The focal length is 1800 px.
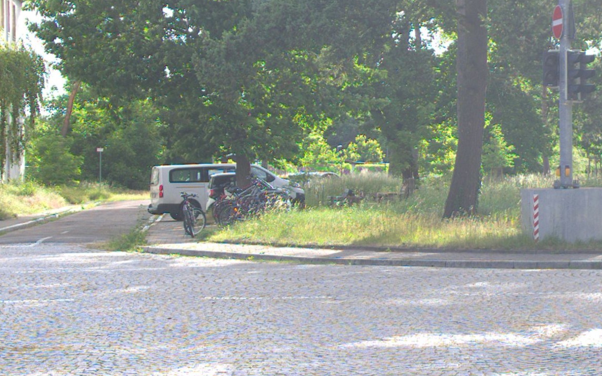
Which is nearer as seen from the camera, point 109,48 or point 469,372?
point 469,372

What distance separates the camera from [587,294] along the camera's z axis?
69.5 feet

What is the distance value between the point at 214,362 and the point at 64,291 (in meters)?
8.74

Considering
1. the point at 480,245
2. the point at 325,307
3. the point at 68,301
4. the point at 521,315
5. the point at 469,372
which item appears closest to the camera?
the point at 469,372

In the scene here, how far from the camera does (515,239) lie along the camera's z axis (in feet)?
102

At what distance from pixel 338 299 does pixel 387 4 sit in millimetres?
14904

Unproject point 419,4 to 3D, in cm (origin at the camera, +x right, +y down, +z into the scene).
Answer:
(253, -390, 3859)

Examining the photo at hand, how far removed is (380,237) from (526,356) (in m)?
19.1

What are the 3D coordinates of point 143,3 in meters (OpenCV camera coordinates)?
(-4.53, -5.29, 52.18)

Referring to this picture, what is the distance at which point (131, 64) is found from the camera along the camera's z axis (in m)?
49.9

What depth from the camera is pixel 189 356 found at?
47.1 ft

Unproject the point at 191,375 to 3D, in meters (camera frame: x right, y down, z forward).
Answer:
(-0.80, 1.36, 13.20)

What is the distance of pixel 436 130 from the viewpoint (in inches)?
2766

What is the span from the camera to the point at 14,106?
62.9 m

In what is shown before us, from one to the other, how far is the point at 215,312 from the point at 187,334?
103 inches

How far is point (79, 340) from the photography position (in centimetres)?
1588

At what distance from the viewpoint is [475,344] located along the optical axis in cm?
1540

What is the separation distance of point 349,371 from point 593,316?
5586 mm

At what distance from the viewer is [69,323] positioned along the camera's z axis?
702 inches

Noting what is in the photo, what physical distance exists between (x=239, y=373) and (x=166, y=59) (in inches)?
1472

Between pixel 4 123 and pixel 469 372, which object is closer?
pixel 469 372

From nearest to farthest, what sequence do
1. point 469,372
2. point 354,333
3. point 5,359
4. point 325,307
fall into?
point 469,372 → point 5,359 → point 354,333 → point 325,307

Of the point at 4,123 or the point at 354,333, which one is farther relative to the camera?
the point at 4,123
